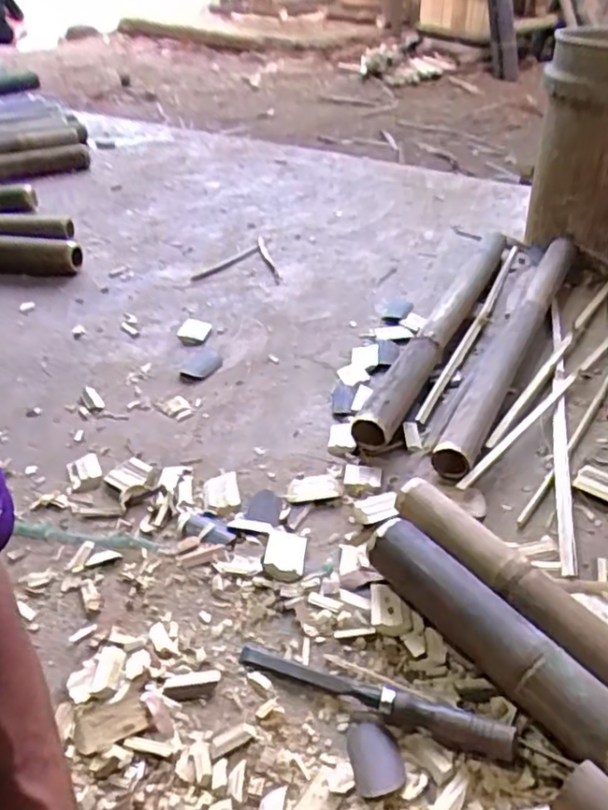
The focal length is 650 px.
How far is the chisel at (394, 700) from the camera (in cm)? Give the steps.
Edges: (239, 657), (515, 749)
Real span: about 25.0 cm
Apparent span = sqrt((515 - 239)^2 + (749 - 657)^2) = 291 px
Depth = focal length * real span / apparent span = 650 * 25.0 / 291 = 55.8 cm
